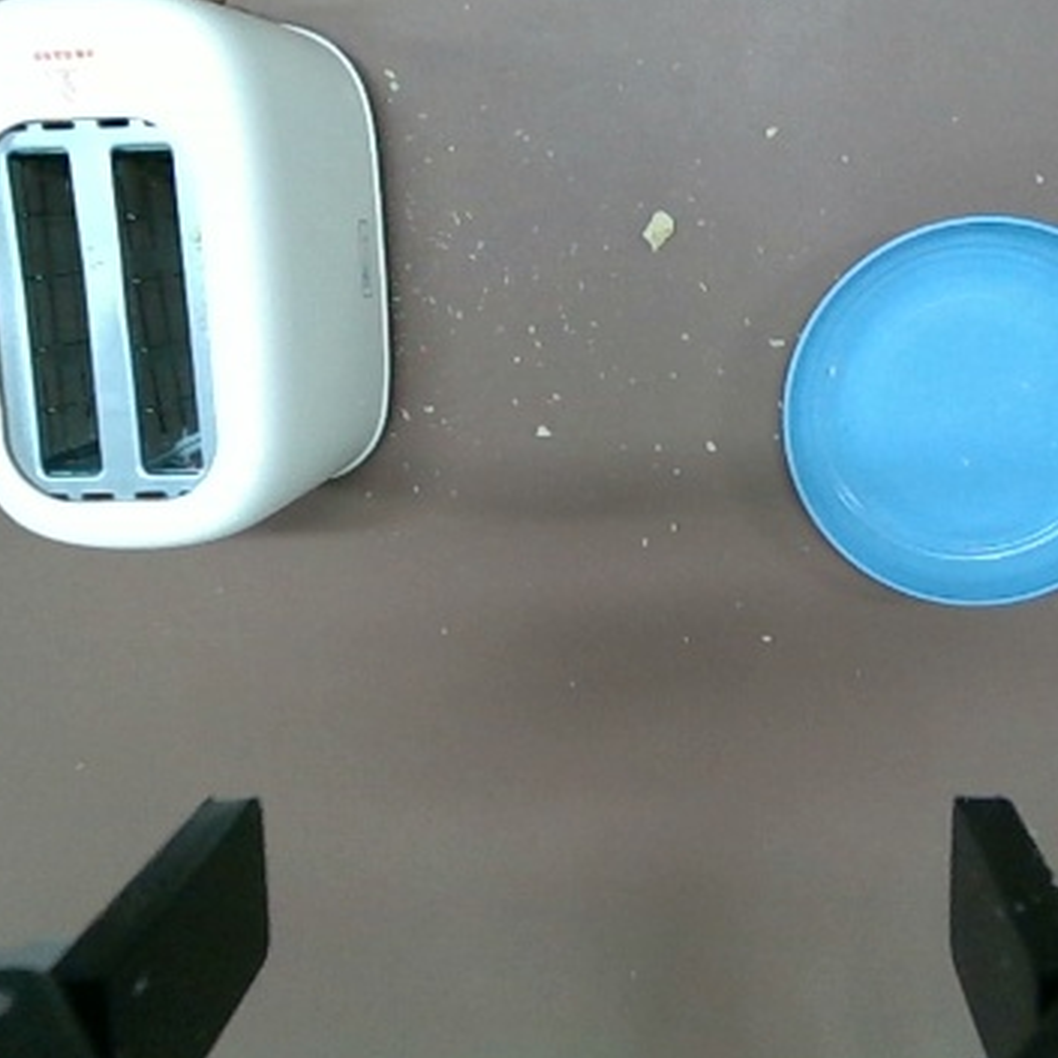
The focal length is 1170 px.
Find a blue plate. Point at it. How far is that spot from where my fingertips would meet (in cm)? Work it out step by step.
Where the fingertips would meet: at (613, 822), depth ≈ 16.4 cm
Blue plate: at (981, 392), depth ≈ 59.8 cm
Forward = object depth - fingertip depth = 59.8 - 16.4 = 43.4 cm
Right of the fingertips ≈ 16.2 cm
Down from the fingertips ≈ -5.7 cm
Straight-line distance = √(forward² + right² + down²) = √(43.4² + 16.2² + (-5.7)²) = 46.7 cm
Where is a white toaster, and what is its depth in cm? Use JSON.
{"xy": [157, 181], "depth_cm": 47.5}
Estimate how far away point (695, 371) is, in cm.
60.8
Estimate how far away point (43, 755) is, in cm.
66.0
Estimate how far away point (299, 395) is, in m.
0.480
